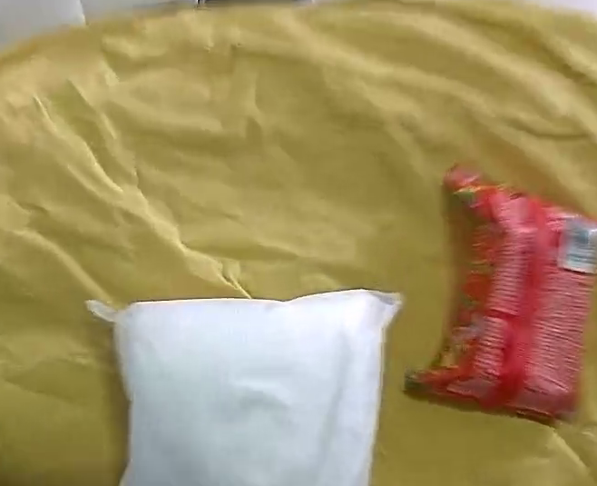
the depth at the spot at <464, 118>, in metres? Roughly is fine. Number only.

0.25

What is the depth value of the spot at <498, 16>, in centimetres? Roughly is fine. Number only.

28

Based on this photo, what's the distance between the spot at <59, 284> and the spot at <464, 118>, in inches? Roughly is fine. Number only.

8

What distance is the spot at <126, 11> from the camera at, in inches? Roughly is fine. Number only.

22

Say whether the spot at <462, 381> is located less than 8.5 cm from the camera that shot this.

nope

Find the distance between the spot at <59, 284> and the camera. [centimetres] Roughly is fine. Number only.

21

